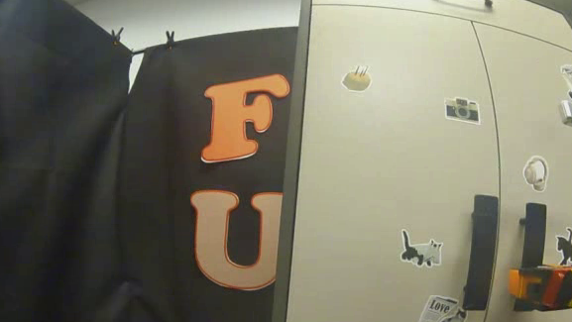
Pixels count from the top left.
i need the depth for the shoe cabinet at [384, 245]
14 inches

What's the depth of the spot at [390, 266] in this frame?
13 inches

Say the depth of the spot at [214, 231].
37 inches

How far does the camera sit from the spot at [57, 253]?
27 inches

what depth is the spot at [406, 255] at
13 inches

